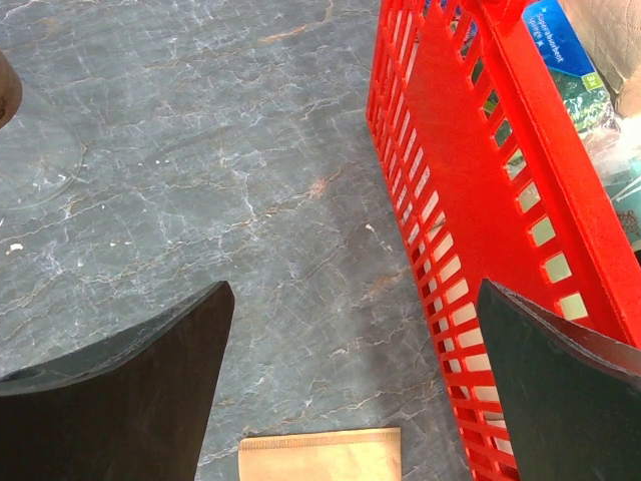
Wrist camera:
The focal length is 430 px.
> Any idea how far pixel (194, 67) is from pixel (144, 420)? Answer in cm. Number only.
38.3
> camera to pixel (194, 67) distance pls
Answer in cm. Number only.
41.0
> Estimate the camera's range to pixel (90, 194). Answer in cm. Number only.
35.5
